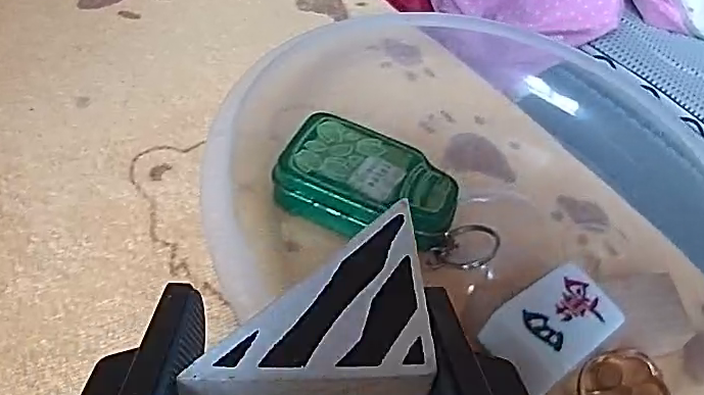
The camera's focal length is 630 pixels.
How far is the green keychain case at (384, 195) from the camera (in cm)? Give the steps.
Physical span ≈ 6.7 cm
Edge pixels: (282, 151), (451, 225)
Span in pixels = sqrt((451 - 282)^2 + (225 - 151)^2) = 184 px
Depth = focal length * physical span / span in pixels = 630 * 6.7 / 184 = 22.9 cm
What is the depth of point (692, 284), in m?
0.234
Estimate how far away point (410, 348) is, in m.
0.098
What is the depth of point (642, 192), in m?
0.269
